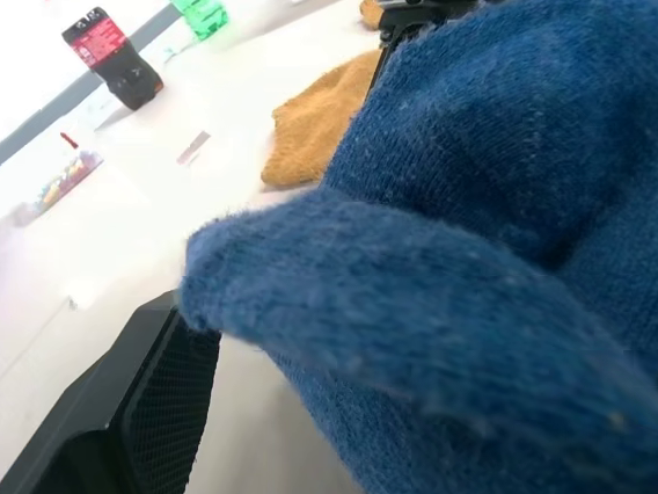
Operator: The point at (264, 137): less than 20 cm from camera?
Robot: No
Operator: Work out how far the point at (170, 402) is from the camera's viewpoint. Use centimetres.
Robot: I'd say 7.0 cm.
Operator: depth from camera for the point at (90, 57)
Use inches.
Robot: I'd say 21.0 in.
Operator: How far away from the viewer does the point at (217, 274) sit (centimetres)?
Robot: Its depth is about 6.1 cm.
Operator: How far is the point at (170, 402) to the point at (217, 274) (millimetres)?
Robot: Somewhere around 25 mm.
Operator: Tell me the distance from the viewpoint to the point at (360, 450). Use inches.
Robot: It's roughly 2.6 in from the lens.
